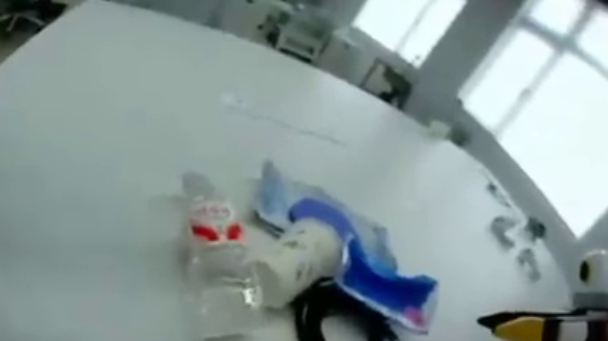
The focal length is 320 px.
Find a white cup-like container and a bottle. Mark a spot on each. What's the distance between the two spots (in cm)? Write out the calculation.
White cup-like container: pixel (305, 255), depth: about 29.8 cm
Bottle: pixel (222, 278), depth: about 26.5 cm
Gap across the image: about 7.4 cm
Depth gap = 29.8 - 26.5 = 3.3 cm
Straight-line distance = sqrt(gap across the image^2 + depth gap^2) = sqrt(7.4^2 + 3.3^2) = 8.1 cm
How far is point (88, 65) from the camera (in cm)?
45.3
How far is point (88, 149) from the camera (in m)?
0.332
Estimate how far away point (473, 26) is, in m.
2.347
